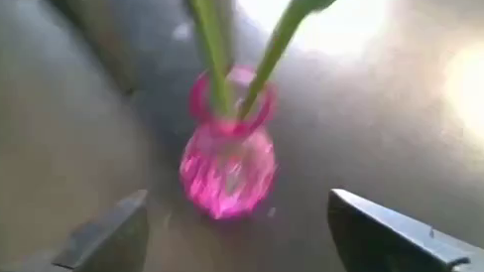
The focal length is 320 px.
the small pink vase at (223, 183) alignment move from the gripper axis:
Left: 0.6cm / down: 2.4cm.
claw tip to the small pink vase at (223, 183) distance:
6.5cm.
